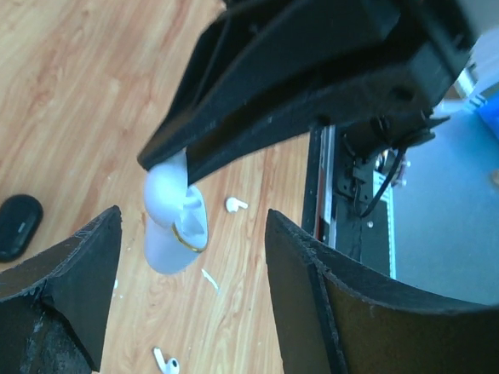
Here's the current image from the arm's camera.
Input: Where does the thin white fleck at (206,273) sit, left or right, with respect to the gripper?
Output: right
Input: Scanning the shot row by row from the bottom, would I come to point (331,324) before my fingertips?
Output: yes
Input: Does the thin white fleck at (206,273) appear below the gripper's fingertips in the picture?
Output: yes
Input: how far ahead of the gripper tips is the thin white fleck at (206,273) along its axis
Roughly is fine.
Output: 9 centimetres
